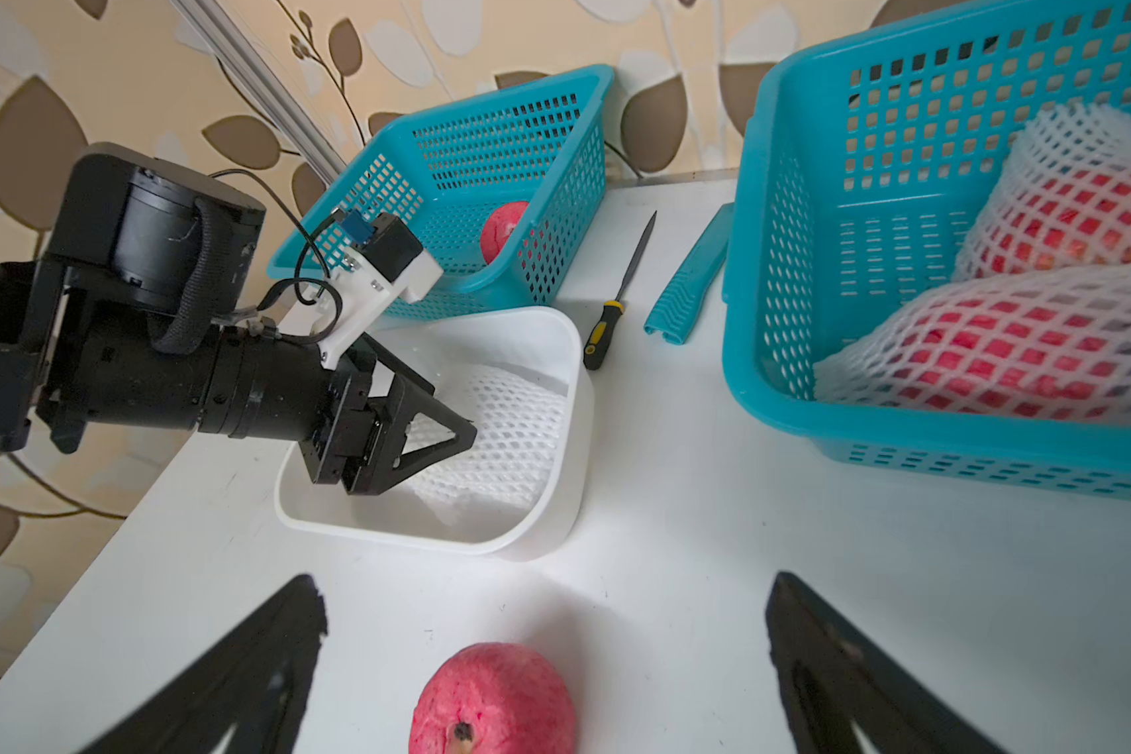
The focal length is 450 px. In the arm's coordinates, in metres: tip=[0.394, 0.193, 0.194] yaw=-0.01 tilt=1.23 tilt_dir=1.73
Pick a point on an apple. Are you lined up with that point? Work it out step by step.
Apple: pixel (492, 705)
Going straight down, the gripper lands at: (690, 701)
Offset right in the picture ≈ -0.076 m
Offset up in the picture ≈ -0.005 m
Picture right, in the arm's axes = (cos(yaw), sin(yaw)) = (cos(-0.01), sin(-0.01)) = (1.000, -0.010)
Picture up, in the arm's axes = (-sin(yaw), cos(yaw)) = (0.010, 1.000)
Move = offset right * picture right + offset up * picture up = -0.076 * (1.000, -0.010) + (-0.005) * (0.010, 1.000) = (-0.076, -0.004) m
New position = tip + move = (0.394, 0.193) + (-0.076, -0.004) = (0.318, 0.189) m
Length of the move = sqrt((-0.076)^2 + (-0.004)^2) = 0.076 m
Lined up (within 0.02 m)? 0.076 >= 0.02, so no
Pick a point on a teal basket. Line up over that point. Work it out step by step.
Teal basket: pixel (890, 117)
Going straight down, the gripper lands at: (690, 701)
Offset right in the picture ≈ 0.200 m
Offset up in the picture ≈ 0.277 m
Picture right, in the arm's axes = (cos(yaw), sin(yaw)) = (cos(-0.01), sin(-0.01)) = (1.000, -0.010)
Picture up, in the arm's axes = (-sin(yaw), cos(yaw)) = (0.010, 1.000)
Move = offset right * picture right + offset up * picture up = 0.200 * (1.000, -0.010) + 0.277 * (0.010, 1.000) = (0.203, 0.275) m
New position = tip + move = (0.394, 0.193) + (0.203, 0.275) = (0.597, 0.468) m
Length of the move = sqrt(0.203^2 + 0.275^2) = 0.342 m
Lined up before the move (within 0.02 m)? 0.342 >= 0.02, so no
